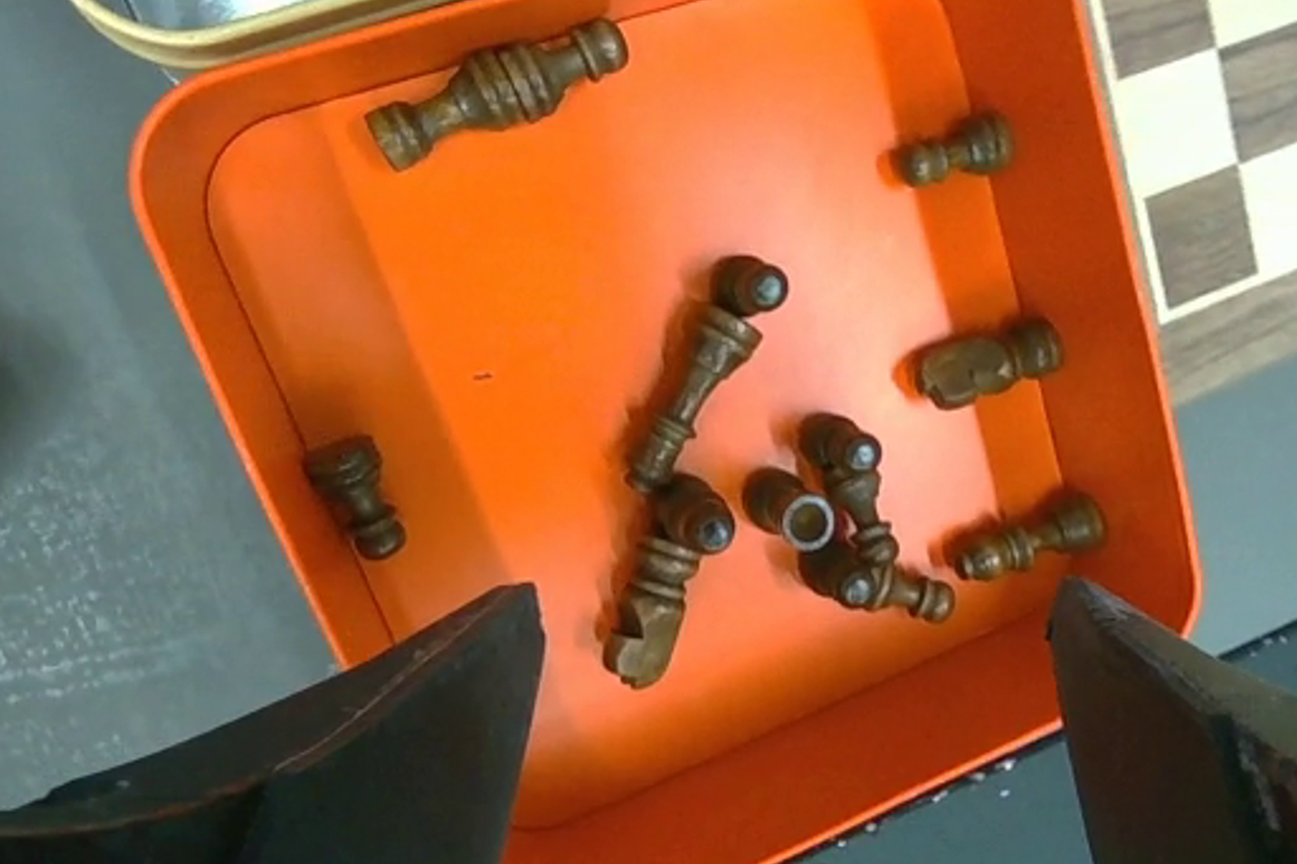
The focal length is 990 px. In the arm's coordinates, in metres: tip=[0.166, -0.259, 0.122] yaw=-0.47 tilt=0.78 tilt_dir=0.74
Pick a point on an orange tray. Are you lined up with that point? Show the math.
Orange tray: at (472, 307)
Spot straight below the gripper: (680, 512)
Offset right in the image ≈ -0.043 m
Offset up in the image ≈ 0.047 m
Image right, in the arm's axes = (cos(yaw), sin(yaw)) = (cos(-0.47), sin(-0.47)) = (0.892, -0.453)
Image up, in the arm's axes = (-sin(yaw), cos(yaw)) = (0.453, 0.892)
Move = offset right × image right + offset up × image up = -0.043 × (0.892, -0.453) + 0.047 × (0.453, 0.892) = (-0.017, 0.061) m
Goal = tip + move = (0.166, -0.259) + (-0.017, 0.061) = (0.149, -0.198) m
Distance to move = √((-0.017)² + 0.061²) = 0.063 m
Lined up (within 0.02 m)? 0.063 ≥ 0.02, so no
